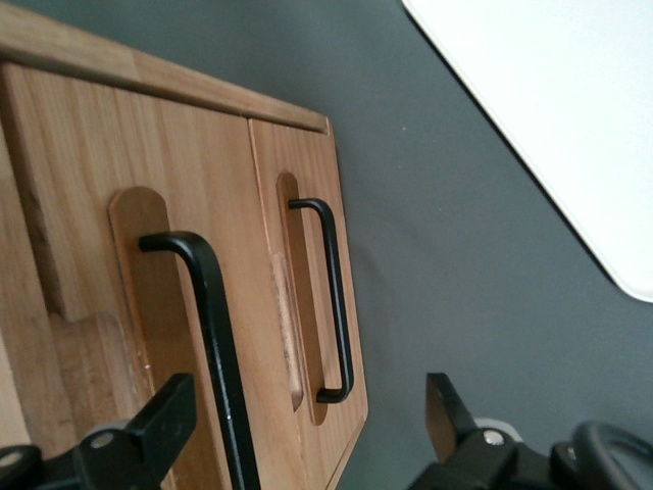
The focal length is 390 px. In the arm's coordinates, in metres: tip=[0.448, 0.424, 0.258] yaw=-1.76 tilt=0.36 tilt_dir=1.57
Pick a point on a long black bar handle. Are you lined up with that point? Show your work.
Long black bar handle: at (189, 245)
Spot straight below the gripper: (416, 246)
Gap right in the image: about -0.051 m
Gap up in the image: about 0.051 m
Image right, in the arm's axes = (cos(yaw), sin(yaw)) = (cos(-1.76), sin(-1.76)) = (-0.188, -0.982)
Image up, in the arm's axes = (-sin(yaw), cos(yaw)) = (0.982, -0.188)
Move = gap right * image right + gap up * image up = -0.051 * (-0.188, -0.982) + 0.051 * (0.982, -0.188) = (0.060, 0.040) m
Target = tip + move = (0.448, 0.424) + (0.060, 0.040) = (0.508, 0.464) m
Length of the move = sqrt(0.060^2 + 0.040^2) = 0.072 m
Lined up (within 0.02 m)? 0.072 >= 0.02, so no
